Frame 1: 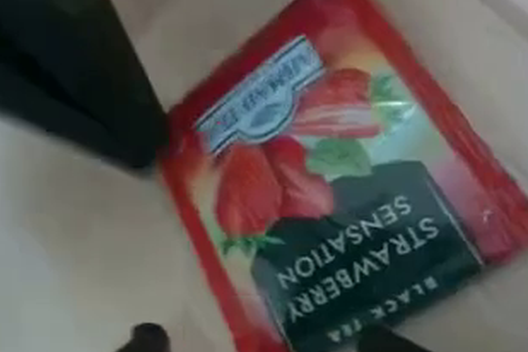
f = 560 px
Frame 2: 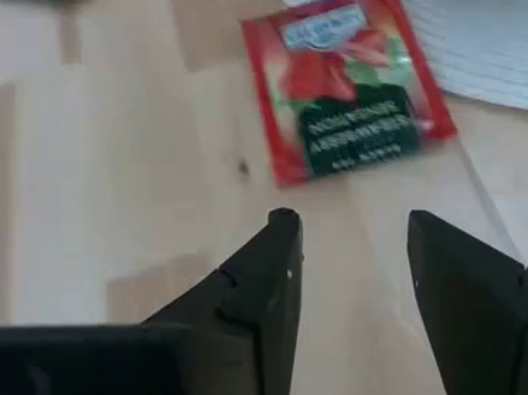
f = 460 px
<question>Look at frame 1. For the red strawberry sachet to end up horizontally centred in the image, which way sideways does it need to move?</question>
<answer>left</answer>
